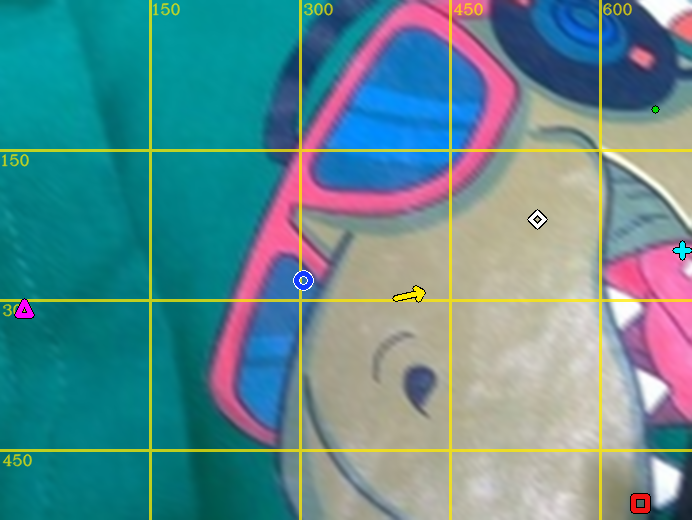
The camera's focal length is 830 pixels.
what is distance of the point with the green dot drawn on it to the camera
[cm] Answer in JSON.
{"estimate_cm": 13.6}

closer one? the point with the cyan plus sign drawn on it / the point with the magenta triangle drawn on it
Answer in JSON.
{"estimate": "point with the magenta triangle drawn on it"}

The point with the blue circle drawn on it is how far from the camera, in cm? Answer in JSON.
{"estimate_cm": 9.9}

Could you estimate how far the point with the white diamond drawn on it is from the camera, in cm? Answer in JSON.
{"estimate_cm": 12.2}

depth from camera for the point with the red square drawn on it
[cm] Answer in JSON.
{"estimate_cm": 9.1}

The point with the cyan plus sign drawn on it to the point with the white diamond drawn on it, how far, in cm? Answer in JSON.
{"estimate_cm": 2.0}

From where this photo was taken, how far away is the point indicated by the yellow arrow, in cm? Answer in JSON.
{"estimate_cm": 11.3}

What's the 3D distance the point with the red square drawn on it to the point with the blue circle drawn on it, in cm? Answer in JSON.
{"estimate_cm": 4.3}

